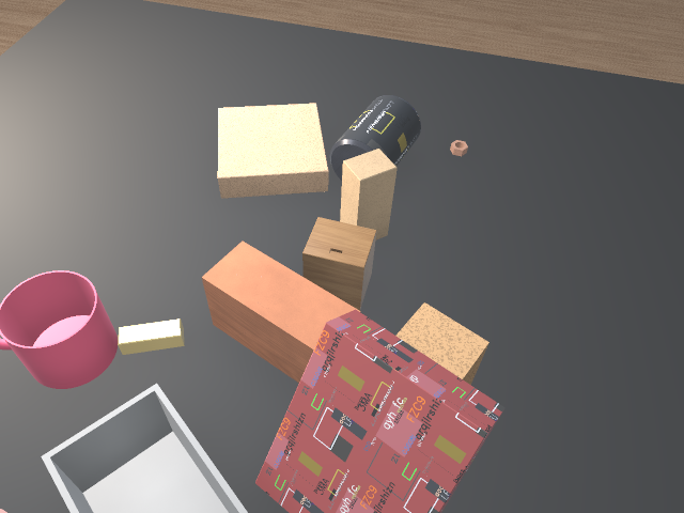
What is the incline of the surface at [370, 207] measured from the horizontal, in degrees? 90 degrees
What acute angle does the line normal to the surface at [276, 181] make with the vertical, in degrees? 90 degrees
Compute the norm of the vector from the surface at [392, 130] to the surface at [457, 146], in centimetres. 12.9 cm
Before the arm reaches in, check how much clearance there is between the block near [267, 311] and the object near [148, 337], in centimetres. 2.8 cm
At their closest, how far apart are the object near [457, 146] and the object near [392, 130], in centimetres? 5.0 cm
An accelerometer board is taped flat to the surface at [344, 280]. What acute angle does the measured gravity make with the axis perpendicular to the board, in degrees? 90 degrees
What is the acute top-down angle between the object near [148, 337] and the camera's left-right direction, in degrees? 11 degrees
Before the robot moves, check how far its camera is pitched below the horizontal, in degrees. 50 degrees
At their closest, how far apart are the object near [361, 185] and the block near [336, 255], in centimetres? 2.8 cm
